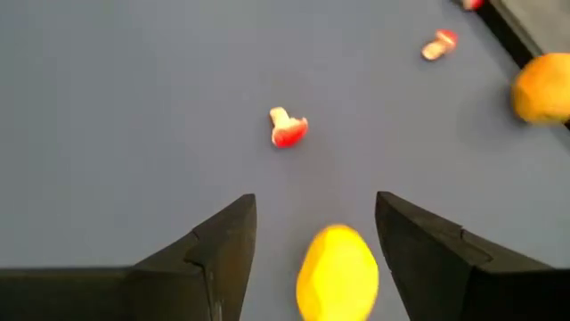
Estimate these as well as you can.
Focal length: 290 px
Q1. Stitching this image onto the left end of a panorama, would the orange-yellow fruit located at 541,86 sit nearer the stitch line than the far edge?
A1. Yes

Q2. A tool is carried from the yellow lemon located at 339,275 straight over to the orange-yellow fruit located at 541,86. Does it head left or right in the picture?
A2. Right

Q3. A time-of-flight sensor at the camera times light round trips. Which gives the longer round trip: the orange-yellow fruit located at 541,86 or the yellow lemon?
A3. The orange-yellow fruit

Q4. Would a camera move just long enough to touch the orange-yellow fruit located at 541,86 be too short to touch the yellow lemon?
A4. No

